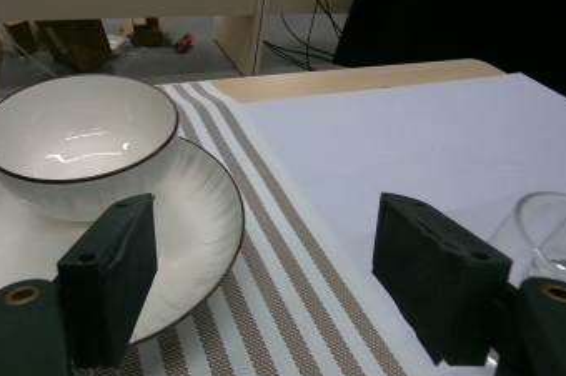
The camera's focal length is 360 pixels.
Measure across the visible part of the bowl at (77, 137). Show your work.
Real size ≈ 11.1 cm
Opposite edges: (0, 182), (170, 101)
Size in pixels = √((170 - 0)² + (182 - 101)²) = 188 px
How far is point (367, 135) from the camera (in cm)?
37.1
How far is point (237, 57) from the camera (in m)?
1.930
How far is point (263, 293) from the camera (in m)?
0.228
